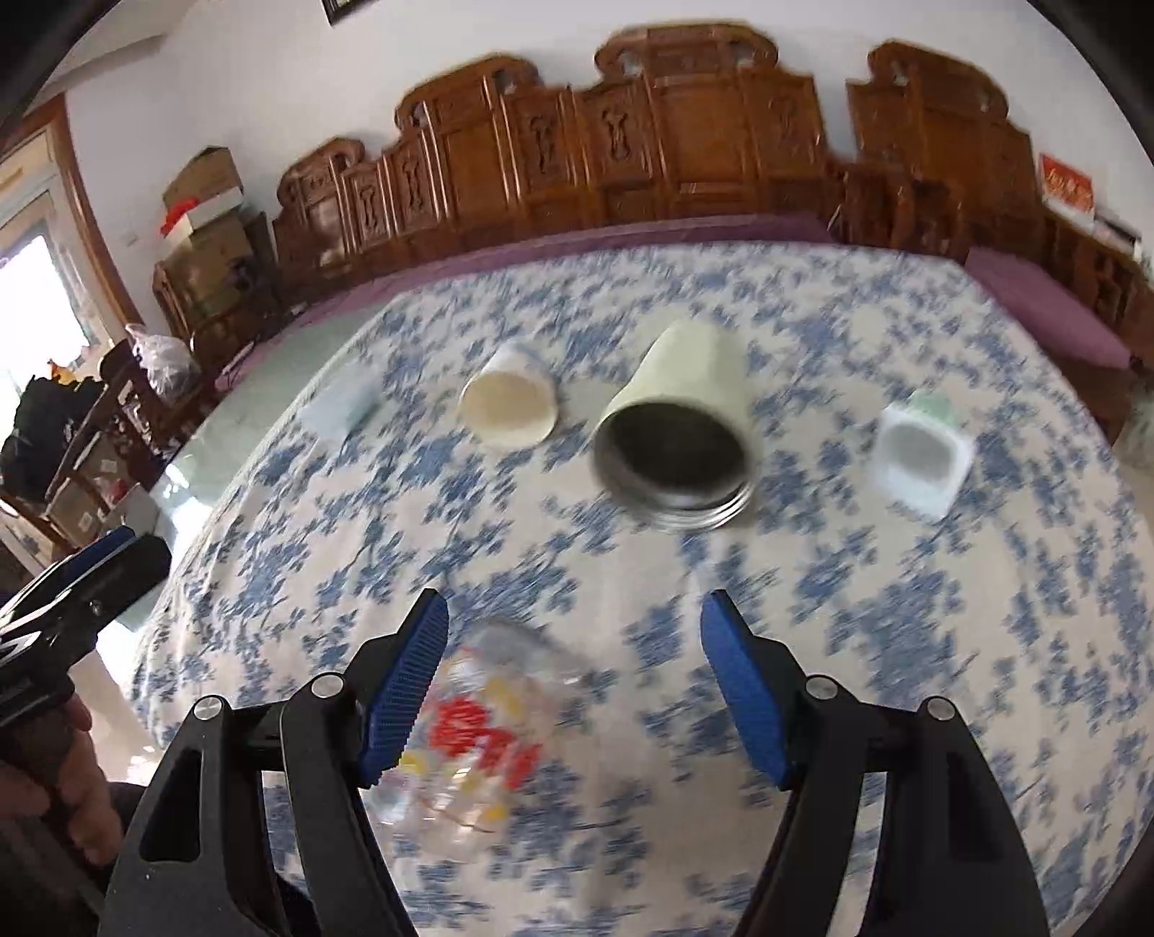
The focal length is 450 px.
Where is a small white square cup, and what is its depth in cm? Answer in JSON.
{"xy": [920, 458], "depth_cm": 20.8}
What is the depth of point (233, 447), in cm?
53.1
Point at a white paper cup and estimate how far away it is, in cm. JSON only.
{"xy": [509, 408], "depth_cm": 32.9}
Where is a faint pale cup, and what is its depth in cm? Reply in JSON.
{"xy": [340, 411], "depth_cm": 41.0}
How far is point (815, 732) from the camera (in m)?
0.06
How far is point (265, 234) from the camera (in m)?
1.45
